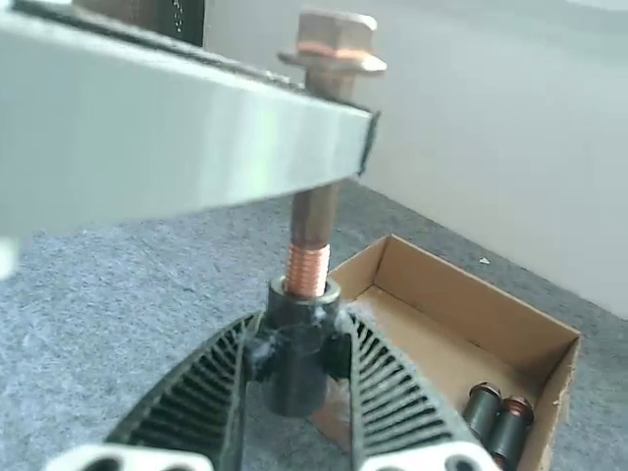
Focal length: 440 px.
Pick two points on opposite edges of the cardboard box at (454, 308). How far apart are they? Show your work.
Physical size ≈ 17.4 cm
Opposite edges: (383, 239), (562, 415)
Apparent size = sqrt((562 - 383)^2 + (415 - 239)^2) = 251 px
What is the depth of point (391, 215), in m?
0.512
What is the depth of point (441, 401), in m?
0.087
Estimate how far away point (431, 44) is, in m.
0.465
